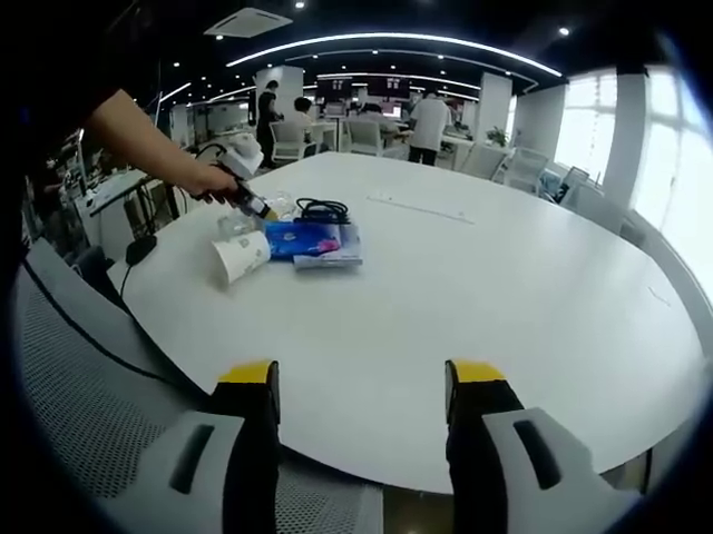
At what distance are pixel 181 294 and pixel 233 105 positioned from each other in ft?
21.27

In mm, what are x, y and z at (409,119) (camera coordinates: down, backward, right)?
(-1748, -2468, 602)

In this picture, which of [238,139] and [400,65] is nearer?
[238,139]

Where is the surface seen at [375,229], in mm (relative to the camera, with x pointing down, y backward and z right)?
(-66, -483, 32)

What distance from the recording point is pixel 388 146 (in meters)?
2.40

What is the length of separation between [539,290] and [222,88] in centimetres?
715.8

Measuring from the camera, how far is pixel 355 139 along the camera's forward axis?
94.21 inches

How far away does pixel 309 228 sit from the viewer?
0.40 meters

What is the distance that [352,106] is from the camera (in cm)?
303.3

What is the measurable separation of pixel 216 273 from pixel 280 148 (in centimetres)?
275.0

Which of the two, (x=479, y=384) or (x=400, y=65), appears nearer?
(x=479, y=384)

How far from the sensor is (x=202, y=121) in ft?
13.37

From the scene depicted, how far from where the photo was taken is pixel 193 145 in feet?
13.58

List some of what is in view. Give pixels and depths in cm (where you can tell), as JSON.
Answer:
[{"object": "white round counter", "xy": [501, 289], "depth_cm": 34.2}, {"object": "blue packet", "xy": [313, 241], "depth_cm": 39.0}, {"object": "white paper cup", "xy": [241, 256], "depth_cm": 31.8}, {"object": "coiled black cable", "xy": [322, 208]}]

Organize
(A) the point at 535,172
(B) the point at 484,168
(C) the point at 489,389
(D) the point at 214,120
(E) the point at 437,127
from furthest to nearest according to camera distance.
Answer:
(D) the point at 214,120 → (E) the point at 437,127 → (A) the point at 535,172 → (B) the point at 484,168 → (C) the point at 489,389

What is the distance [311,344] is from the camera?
25.3 centimetres

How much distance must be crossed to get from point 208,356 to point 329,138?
3.93 m

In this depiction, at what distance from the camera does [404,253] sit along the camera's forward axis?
0.41m
